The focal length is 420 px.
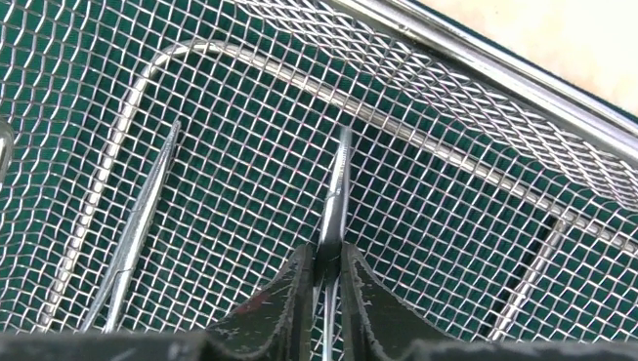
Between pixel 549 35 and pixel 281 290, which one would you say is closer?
pixel 281 290

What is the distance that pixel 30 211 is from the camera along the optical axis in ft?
0.505

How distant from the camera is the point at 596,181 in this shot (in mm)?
124

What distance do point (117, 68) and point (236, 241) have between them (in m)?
0.072

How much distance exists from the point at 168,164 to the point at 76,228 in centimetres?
4.5

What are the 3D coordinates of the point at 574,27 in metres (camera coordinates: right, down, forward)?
(0.086, -0.052, 0.139)

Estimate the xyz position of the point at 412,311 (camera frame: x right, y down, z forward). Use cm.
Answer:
(1.9, 2.7, 8.6)

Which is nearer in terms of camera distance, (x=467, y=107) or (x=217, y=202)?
(x=467, y=107)

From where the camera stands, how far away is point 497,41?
142 mm

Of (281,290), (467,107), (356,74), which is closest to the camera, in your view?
(281,290)

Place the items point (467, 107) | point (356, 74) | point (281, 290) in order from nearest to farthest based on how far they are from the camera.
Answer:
point (281, 290) < point (467, 107) < point (356, 74)

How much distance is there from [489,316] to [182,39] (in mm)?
148

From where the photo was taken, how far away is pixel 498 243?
14.6 centimetres

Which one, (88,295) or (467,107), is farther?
(88,295)

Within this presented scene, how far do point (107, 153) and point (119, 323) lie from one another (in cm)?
6.4

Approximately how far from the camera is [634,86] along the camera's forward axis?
140mm

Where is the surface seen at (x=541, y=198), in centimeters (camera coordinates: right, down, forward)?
(7.7, 0.6, 14.3)

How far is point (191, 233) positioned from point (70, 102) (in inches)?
2.38

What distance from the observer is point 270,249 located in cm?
15.3

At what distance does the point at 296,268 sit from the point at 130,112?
0.275 ft

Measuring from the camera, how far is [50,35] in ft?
0.426

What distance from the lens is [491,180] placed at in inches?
5.65

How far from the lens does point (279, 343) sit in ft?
0.216
